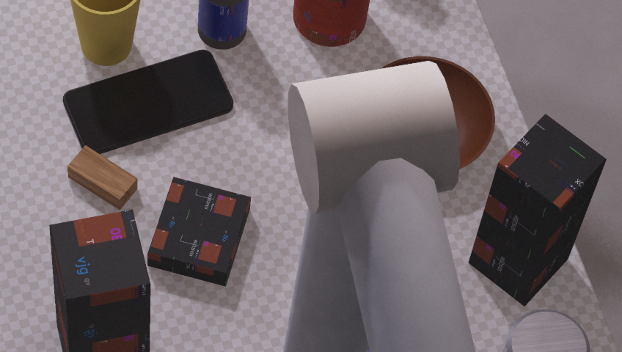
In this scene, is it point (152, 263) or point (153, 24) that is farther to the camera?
point (153, 24)

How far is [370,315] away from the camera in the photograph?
1.296 meters

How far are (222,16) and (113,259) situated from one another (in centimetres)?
37.6

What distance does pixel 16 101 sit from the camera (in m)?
2.084

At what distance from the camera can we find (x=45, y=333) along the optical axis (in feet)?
6.451

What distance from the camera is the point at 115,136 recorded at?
2.063 m

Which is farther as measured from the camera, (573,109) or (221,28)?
(573,109)

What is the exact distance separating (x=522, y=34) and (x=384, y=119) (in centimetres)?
183.1

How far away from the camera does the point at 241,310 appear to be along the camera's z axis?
6.534 ft

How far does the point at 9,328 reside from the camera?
1966mm

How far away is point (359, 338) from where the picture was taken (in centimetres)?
156.4

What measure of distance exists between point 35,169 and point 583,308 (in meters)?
0.535

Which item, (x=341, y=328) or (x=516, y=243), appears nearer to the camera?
(x=341, y=328)

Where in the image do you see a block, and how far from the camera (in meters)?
[102,177], 2.025 meters

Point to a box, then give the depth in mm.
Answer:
(199, 231), 1999 mm

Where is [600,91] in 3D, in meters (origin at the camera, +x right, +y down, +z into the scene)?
(0.414, -0.121, 3.073)

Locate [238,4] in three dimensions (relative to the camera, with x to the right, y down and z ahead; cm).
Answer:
(-7.0, -16.5, 206.6)

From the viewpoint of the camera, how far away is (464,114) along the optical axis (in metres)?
2.103

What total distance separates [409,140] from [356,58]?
2.735ft
